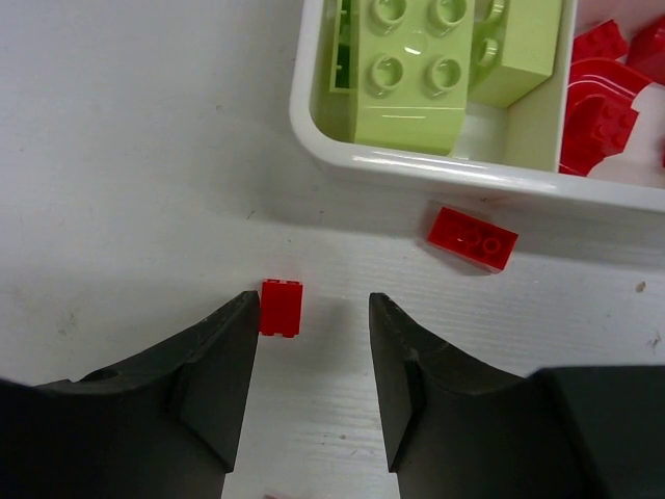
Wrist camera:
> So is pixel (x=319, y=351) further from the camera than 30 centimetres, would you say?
no
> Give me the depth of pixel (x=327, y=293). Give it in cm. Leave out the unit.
17.1
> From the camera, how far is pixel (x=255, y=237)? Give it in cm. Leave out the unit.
16.7
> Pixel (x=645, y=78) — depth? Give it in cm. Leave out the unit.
15.8
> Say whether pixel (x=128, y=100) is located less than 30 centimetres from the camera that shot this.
yes
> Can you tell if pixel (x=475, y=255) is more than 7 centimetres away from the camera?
yes
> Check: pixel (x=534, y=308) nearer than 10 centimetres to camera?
no
